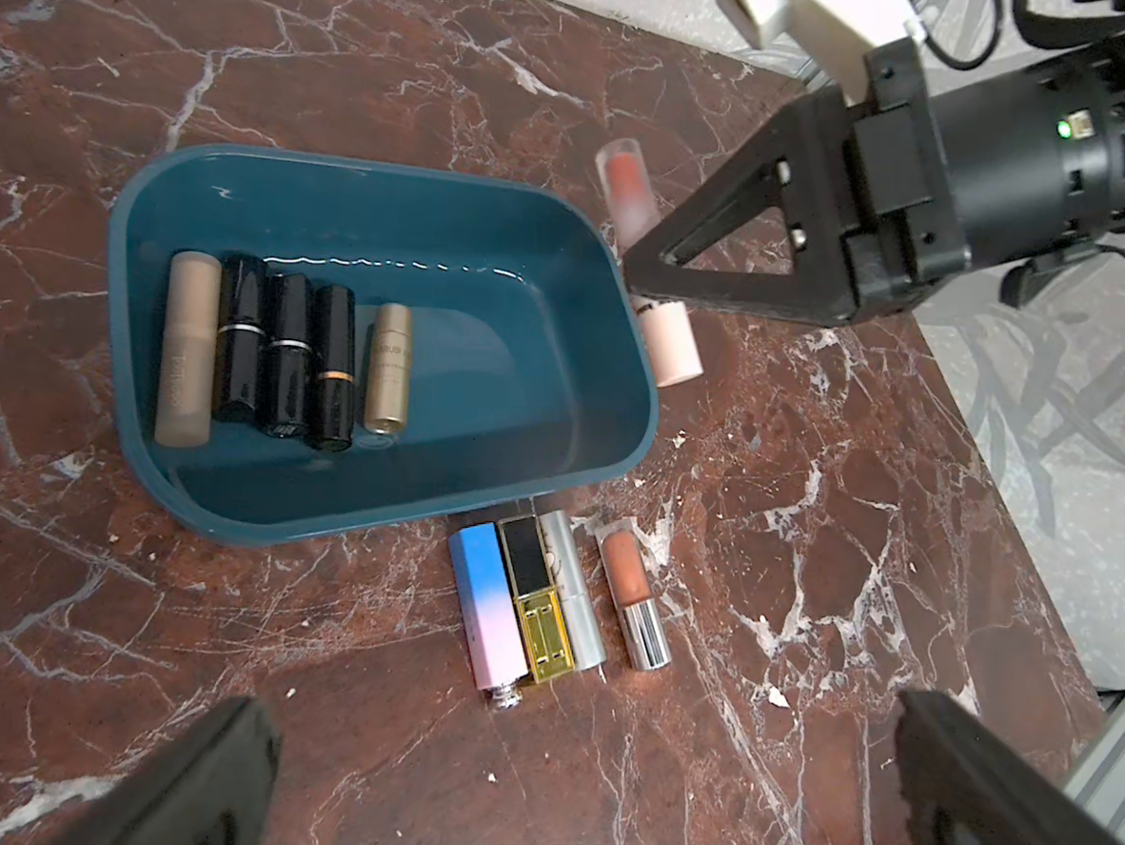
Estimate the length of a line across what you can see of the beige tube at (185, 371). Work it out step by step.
Physical size ≈ 8.6 cm
Edge pixels: (180, 447), (195, 251)
Apparent size = √((195 - 180)² + (447 - 251)²) = 197 px
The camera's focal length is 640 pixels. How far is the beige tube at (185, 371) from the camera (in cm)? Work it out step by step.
Distance = focal length × physical size / apparent size = 640 × 8.6 / 197 = 27.9 cm
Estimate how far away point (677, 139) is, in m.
0.600
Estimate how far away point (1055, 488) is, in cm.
67.7
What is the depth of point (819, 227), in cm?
19.8
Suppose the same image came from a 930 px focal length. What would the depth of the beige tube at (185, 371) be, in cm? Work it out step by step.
Distance = focal length × physical size / apparent size = 930 × 8.6 / 197 = 40.6 cm
